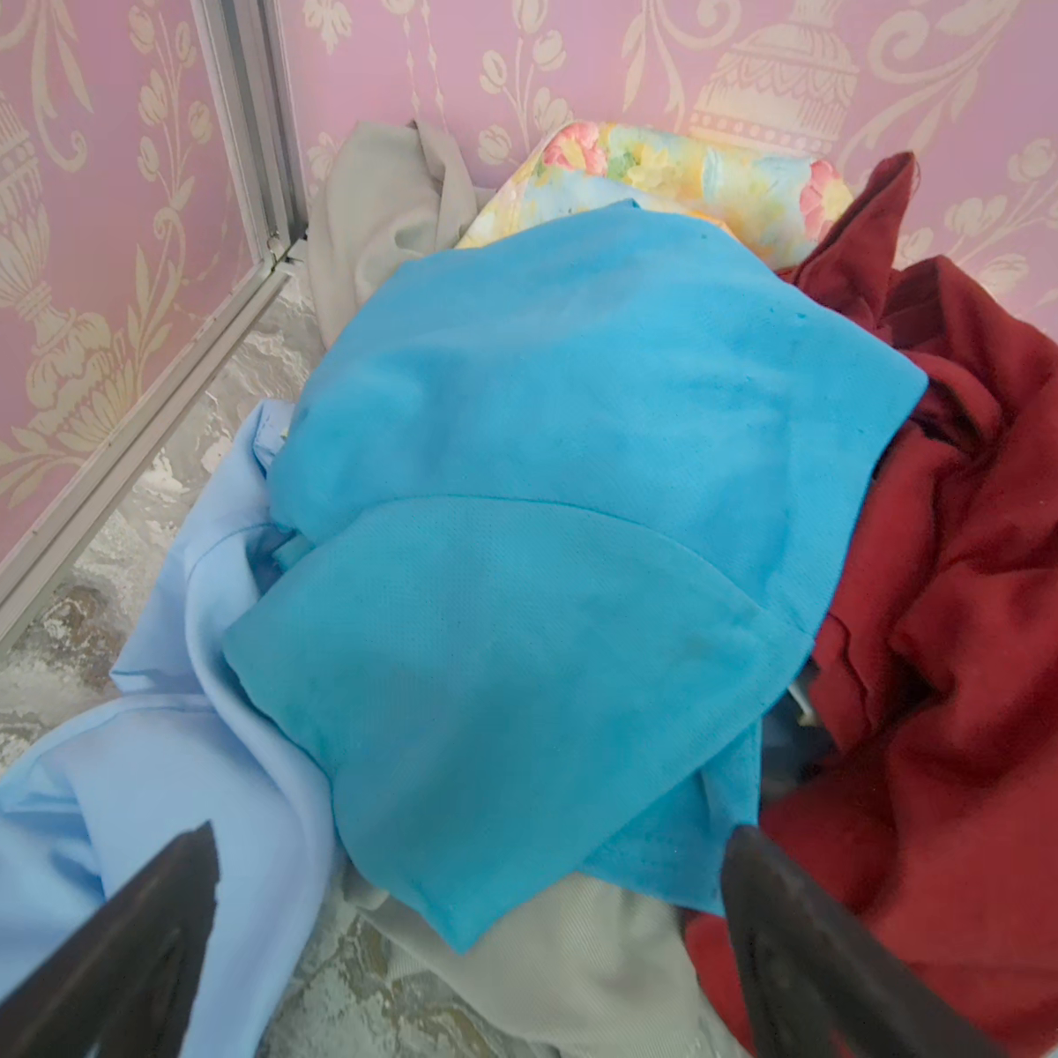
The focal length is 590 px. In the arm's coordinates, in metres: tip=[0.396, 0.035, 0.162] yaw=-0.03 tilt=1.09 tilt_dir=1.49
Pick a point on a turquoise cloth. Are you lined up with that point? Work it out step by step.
Turquoise cloth: pixel (544, 549)
Going straight down, the gripper lands at: (433, 914)
Error right in the picture ≈ 0.027 m
Error up in the picture ≈ 0.080 m
Picture right, in the arm's axes = (cos(yaw), sin(yaw)) = (cos(-0.03), sin(-0.03)) = (1.000, -0.030)
Picture up, in the arm's axes = (-sin(yaw), cos(yaw)) = (0.030, 1.000)
Move = error right × picture right + error up × picture up = 0.027 × (1.000, -0.030) + 0.080 × (0.030, 1.000) = (0.029, 0.079) m
Goal = tip + move = (0.396, 0.035) + (0.029, 0.079) = (0.425, 0.114) m
Distance to move = √(0.029² + 0.079²) = 0.084 m
Lined up (within 0.02 m)? 0.084 ≥ 0.02, so no
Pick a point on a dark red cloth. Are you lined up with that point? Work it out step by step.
Dark red cloth: pixel (1002, 642)
Going straight down, the gripper lands at: (433, 914)
Error right in the picture ≈ 0.154 m
Error up in the picture ≈ 0.056 m
Picture right, in the arm's axes = (cos(yaw), sin(yaw)) = (cos(-0.03), sin(-0.03)) = (1.000, -0.030)
Picture up, in the arm's axes = (-sin(yaw), cos(yaw)) = (0.030, 1.000)
Move = error right × picture right + error up × picture up = 0.154 × (1.000, -0.030) + 0.056 × (0.030, 1.000) = (0.156, 0.051) m
Goal = tip + move = (0.396, 0.035) + (0.156, 0.051) = (0.552, 0.086) m
Distance to move = √(0.156² + 0.051²) = 0.164 m
Lined up (within 0.02 m)? 0.164 ≥ 0.02, so no
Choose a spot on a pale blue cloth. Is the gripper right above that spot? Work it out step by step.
Pale blue cloth: pixel (141, 778)
Going straight down, the gripper lands at: (433, 914)
Error right in the picture ≈ -0.093 m
Error up in the picture ≈ 0.034 m
Picture right, in the arm's axes = (cos(yaw), sin(yaw)) = (cos(-0.03), sin(-0.03)) = (1.000, -0.030)
Picture up, in the arm's axes = (-sin(yaw), cos(yaw)) = (0.030, 1.000)
Move = error right × picture right + error up × picture up = -0.093 × (1.000, -0.030) + 0.034 × (0.030, 1.000) = (-0.092, 0.037) m
Goal = tip + move = (0.396, 0.035) + (-0.092, 0.037) = (0.304, 0.072) m
Distance to move = √((-0.092)² + 0.037²) = 0.099 m
Lined up (within 0.02 m)? 0.099 ≥ 0.02, so no
